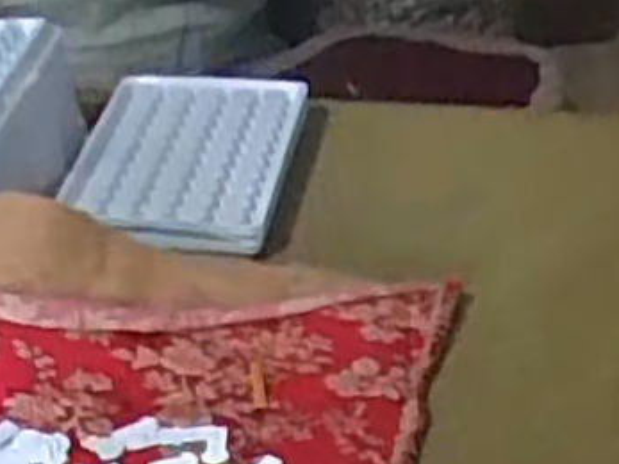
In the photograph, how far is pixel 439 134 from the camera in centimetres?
61.7

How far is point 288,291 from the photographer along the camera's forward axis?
19.53 inches

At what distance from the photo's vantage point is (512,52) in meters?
1.298

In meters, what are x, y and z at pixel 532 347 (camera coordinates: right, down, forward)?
(0.086, 0.045, 0.503)

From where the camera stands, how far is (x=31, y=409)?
45.4 cm

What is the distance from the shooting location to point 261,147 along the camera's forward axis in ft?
1.970

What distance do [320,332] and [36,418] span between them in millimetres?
111

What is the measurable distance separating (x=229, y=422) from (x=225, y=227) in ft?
0.397

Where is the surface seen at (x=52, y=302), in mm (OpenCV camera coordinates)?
(-94, 26, 459)

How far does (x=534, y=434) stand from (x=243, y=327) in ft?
0.379

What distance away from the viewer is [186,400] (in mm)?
462

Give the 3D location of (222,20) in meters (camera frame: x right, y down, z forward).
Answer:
(-0.121, -0.286, 1.755)

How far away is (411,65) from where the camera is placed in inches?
49.15

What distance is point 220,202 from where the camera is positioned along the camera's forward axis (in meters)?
0.565

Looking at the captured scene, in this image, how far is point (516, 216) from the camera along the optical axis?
0.572 m
